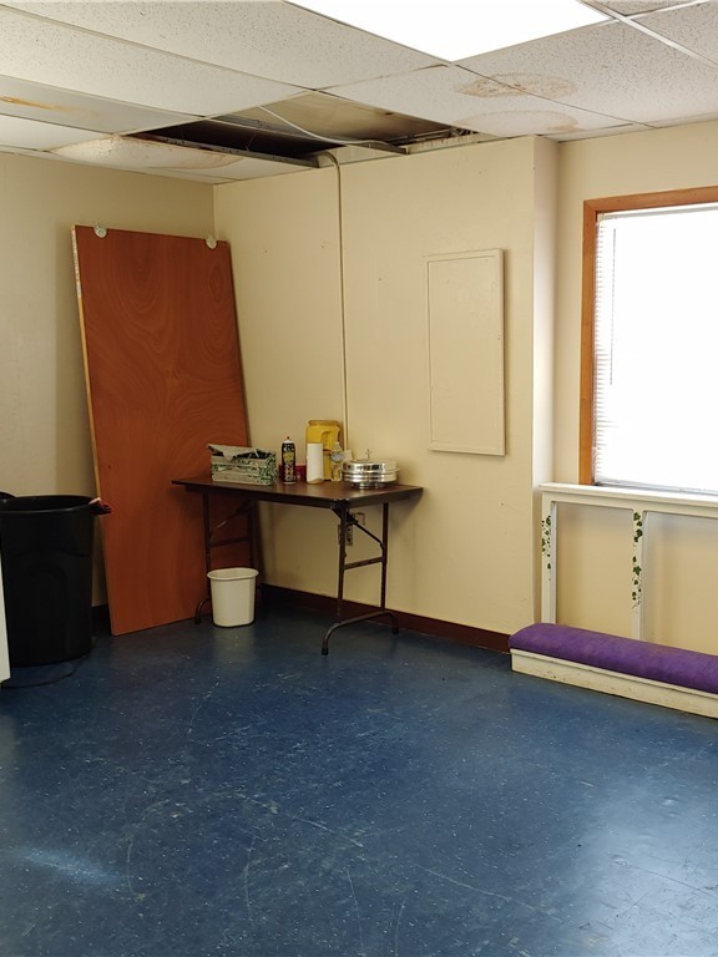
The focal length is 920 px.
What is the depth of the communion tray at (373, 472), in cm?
463.7
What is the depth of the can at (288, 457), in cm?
478.4
